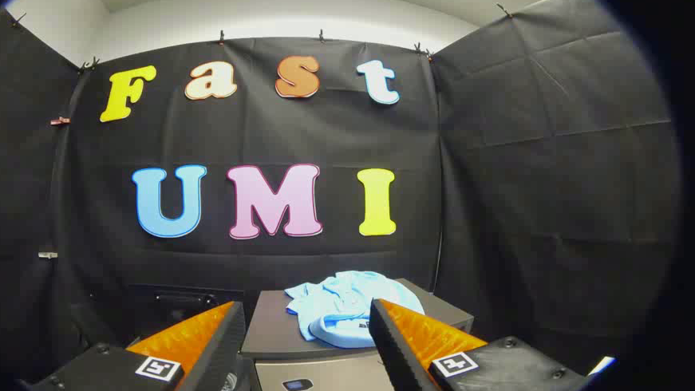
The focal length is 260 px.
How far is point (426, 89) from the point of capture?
1117 millimetres

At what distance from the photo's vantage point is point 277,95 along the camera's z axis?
0.980m

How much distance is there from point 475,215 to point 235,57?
1.282m

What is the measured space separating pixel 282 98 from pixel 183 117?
1.396ft

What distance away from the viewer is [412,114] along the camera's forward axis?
1097 mm

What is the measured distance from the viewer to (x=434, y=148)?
1104mm

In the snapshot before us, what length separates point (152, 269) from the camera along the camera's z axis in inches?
29.69

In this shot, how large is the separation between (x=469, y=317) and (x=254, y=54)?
1.312m

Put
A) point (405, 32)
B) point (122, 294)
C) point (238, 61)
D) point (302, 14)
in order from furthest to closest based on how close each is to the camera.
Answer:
point (405, 32) → point (302, 14) → point (238, 61) → point (122, 294)

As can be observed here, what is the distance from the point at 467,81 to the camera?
0.945 m

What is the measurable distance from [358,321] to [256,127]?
86.6 centimetres

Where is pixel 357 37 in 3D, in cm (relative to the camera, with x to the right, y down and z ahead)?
(8.5, -93.0, 111.5)

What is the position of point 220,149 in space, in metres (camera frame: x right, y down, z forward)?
(-0.476, -0.204, 0.897)

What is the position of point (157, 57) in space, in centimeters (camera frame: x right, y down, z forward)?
(-88.2, -78.8, 84.3)

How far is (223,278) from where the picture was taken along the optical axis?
832mm

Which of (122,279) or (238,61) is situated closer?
(122,279)

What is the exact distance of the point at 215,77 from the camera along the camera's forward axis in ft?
3.021

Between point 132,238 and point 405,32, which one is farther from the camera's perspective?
point 405,32

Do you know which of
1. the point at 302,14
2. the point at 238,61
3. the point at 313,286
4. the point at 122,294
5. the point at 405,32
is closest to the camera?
the point at 313,286

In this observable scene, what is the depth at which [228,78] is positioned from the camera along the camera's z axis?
93.6cm

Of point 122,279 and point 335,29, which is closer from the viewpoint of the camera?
point 122,279

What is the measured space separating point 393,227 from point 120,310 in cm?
124.4

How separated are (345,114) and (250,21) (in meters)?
0.804
